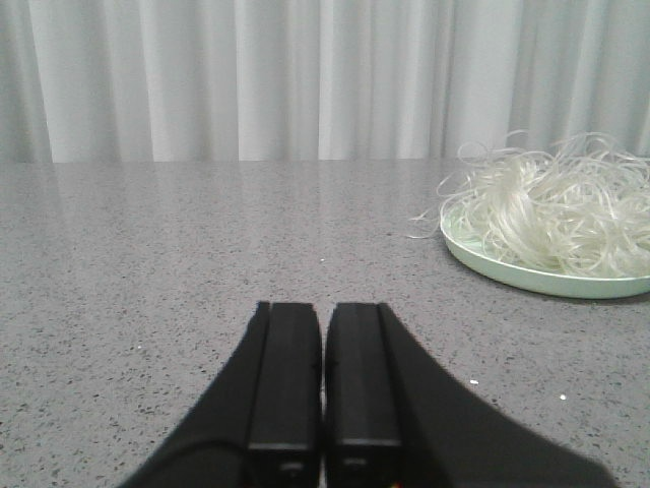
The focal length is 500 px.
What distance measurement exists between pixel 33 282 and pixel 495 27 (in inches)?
27.07

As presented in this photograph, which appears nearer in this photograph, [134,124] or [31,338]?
[31,338]

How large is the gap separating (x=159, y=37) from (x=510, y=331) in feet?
2.09

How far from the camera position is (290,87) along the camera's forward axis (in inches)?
30.30

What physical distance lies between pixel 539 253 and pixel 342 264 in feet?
0.49

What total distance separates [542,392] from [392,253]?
0.19m

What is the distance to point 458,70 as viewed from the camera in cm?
78.9

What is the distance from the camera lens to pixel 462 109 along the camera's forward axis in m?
0.80

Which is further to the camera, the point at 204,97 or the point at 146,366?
the point at 204,97

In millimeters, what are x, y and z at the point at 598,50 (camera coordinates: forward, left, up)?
(769, -418, 262)

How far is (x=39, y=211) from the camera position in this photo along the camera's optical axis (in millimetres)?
544

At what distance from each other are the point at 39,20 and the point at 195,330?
61.0cm

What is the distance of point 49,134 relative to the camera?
0.76 meters

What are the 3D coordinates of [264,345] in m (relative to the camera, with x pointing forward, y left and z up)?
(0.095, 0.012, -0.024)

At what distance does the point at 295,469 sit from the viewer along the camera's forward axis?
0.07 m

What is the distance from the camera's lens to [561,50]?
780 mm

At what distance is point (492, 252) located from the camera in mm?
397

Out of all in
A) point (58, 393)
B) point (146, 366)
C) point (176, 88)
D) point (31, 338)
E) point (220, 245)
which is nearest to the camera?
point (58, 393)

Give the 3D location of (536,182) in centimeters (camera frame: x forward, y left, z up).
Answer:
(38.6, -16.2, 3.0)

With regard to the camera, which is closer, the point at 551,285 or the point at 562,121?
the point at 551,285

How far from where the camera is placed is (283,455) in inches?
2.80

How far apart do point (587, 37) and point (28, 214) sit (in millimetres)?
792

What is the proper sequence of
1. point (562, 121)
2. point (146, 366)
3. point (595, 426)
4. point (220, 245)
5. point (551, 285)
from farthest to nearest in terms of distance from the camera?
point (562, 121) > point (220, 245) > point (551, 285) > point (146, 366) > point (595, 426)
